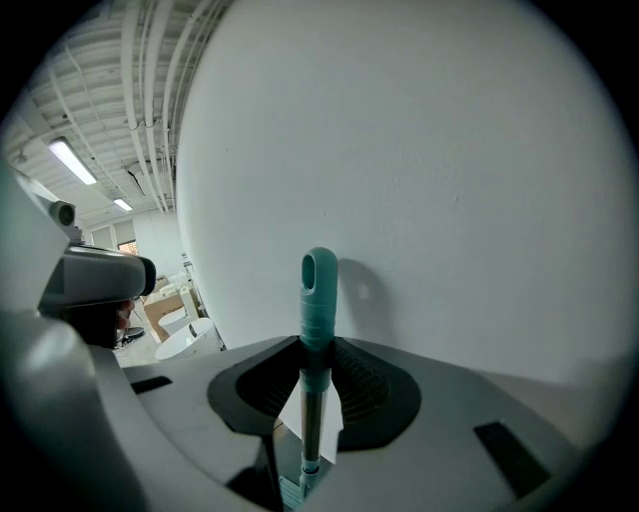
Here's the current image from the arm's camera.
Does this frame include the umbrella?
Nope.
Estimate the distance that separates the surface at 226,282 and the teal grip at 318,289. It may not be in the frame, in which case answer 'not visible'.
30.2 centimeters.
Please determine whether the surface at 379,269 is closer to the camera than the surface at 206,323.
Yep.
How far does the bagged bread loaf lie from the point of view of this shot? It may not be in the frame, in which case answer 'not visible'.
not visible
